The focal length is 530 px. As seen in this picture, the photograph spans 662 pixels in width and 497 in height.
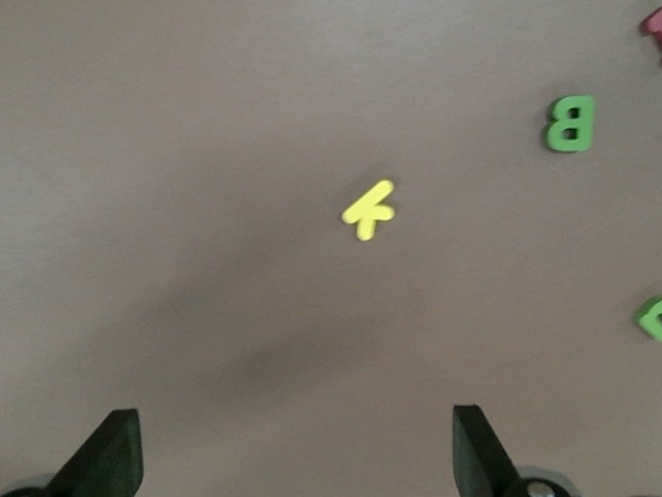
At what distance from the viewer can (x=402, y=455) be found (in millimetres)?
364

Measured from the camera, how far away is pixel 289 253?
320 mm

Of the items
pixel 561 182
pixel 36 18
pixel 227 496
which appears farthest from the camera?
pixel 227 496

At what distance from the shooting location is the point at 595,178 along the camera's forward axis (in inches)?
12.25

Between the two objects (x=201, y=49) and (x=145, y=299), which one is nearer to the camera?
(x=201, y=49)

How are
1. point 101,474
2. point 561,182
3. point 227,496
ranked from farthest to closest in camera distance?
point 227,496, point 561,182, point 101,474

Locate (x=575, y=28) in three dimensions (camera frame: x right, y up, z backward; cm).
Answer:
(13.6, 12.2, -28.6)

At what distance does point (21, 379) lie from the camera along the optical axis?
340 millimetres

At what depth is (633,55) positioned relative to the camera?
0.953ft

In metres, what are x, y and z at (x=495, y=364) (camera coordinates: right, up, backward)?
(0.107, -0.075, -0.346)

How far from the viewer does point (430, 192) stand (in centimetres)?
31.1

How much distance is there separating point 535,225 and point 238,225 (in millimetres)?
178

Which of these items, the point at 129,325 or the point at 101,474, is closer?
the point at 101,474

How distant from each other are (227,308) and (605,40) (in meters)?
0.27

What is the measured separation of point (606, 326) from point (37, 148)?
0.36 meters

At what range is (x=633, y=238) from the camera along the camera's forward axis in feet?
1.06

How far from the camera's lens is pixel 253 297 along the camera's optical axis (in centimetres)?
32.7

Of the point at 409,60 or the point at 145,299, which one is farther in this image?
the point at 145,299

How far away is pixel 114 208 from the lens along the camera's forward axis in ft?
1.01

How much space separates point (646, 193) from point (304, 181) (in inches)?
8.11

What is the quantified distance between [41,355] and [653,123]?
39.7cm

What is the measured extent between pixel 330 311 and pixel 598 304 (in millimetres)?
170

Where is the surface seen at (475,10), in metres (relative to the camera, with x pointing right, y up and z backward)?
(0.079, 0.130, -0.282)
